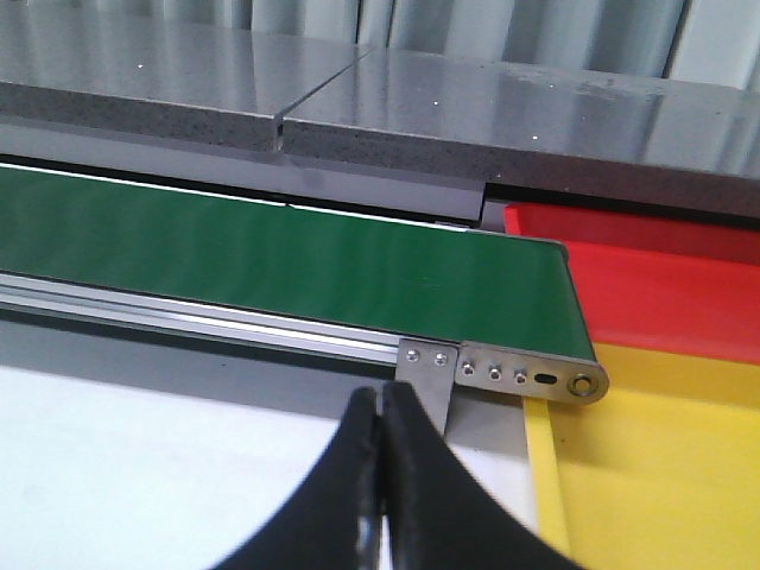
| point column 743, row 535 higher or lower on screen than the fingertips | Lower. |
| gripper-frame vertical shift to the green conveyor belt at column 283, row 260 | Down: 59 mm. |
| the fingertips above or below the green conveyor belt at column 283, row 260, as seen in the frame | Below. |
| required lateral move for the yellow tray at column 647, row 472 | Right. |
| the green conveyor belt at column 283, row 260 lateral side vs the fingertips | Left. |
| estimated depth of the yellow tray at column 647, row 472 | 339 mm. |
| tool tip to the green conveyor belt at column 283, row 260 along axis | 268 mm. |
